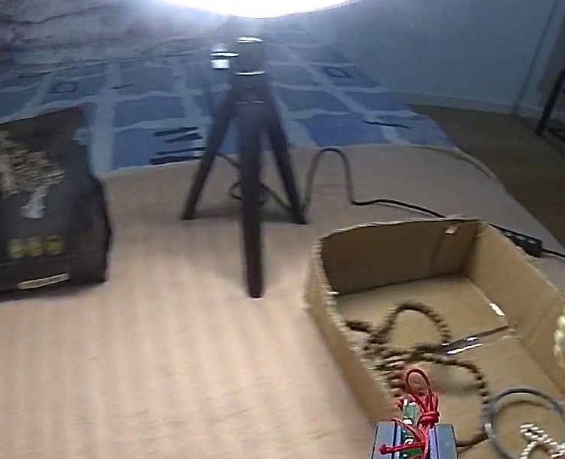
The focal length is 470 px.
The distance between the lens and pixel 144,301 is 371 millimeters.
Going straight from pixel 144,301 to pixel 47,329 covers 87 millimeters.
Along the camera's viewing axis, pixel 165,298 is 376 millimeters out.
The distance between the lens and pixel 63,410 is 281 millimeters.
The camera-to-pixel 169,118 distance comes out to 720 millimeters.
